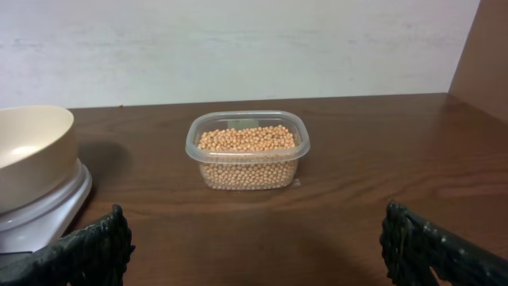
Looking at the image, the scale at (x=34, y=225) is positioned relative to the bowl at (x=37, y=139) in this vertical direction: down.
The correct sideways move for the gripper to line up with the scale at (x=34, y=225) is to the left.
Relative to the gripper, the bowl at (x=37, y=139) is on the left.
